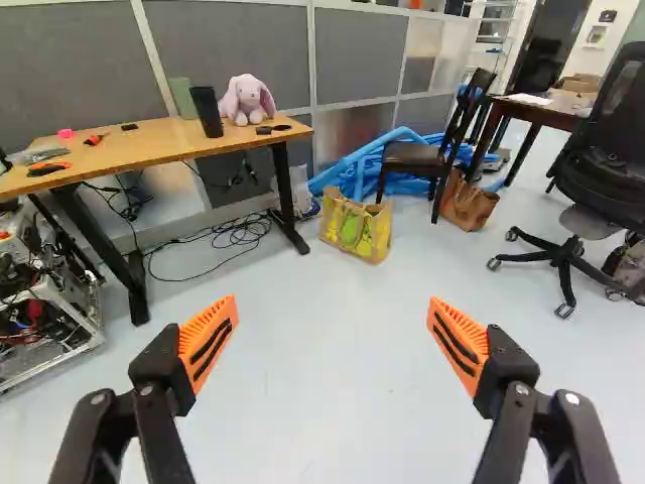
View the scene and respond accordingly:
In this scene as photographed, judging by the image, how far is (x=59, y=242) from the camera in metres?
1.01

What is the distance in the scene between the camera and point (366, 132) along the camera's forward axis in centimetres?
207.3

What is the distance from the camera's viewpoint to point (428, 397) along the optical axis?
0.90m

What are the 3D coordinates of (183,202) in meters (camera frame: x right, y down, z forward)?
(-0.913, -0.312, 1.513)

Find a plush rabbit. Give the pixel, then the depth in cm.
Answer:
(246, 99), 104.8 cm

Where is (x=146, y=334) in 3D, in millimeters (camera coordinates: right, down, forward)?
(-827, 370, 1091)

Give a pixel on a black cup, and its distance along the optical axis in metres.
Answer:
[207, 111], 0.917 metres

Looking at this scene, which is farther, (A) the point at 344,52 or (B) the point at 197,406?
(A) the point at 344,52

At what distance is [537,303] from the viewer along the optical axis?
1236 millimetres

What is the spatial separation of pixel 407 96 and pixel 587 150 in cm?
149.3

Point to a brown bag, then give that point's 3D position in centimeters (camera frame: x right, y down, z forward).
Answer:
(468, 201), at (93.0, -34.4, 163.0)

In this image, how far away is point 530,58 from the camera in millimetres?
5421

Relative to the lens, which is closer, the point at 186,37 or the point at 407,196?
the point at 186,37

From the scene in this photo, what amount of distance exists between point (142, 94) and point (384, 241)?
146.7 centimetres

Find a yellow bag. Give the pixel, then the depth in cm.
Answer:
[355, 228], 146.1 cm

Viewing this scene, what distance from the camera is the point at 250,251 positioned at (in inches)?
60.11

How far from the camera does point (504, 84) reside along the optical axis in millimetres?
5886

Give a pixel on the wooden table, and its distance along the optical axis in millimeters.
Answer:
(150, 144), 911 millimeters

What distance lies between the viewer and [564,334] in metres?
1.10

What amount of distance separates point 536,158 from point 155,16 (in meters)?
3.62

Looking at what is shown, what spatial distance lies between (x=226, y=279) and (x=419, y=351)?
1.04 metres

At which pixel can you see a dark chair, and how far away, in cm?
(436, 151), 167.2 cm

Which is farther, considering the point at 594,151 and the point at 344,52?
the point at 344,52
